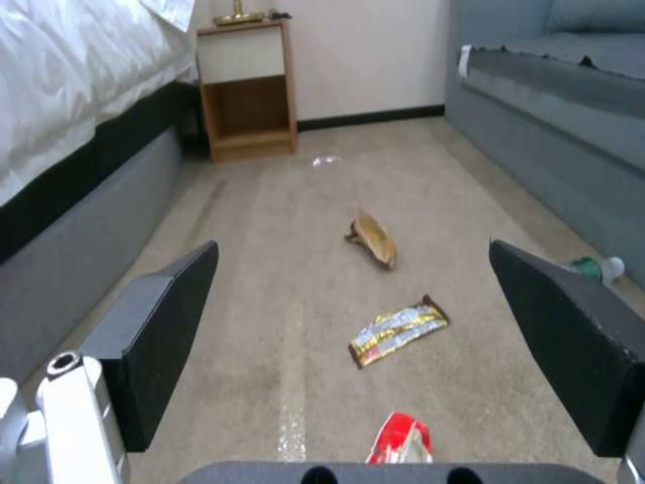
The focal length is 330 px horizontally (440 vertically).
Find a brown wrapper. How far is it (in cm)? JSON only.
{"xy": [373, 238], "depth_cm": 85.4}
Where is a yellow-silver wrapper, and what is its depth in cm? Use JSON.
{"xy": [398, 331], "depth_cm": 65.6}
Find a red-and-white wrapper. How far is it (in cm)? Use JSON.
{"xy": [400, 439], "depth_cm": 44.9}
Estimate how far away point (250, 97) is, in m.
1.745
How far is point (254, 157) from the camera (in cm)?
158.9
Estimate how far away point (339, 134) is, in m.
1.771
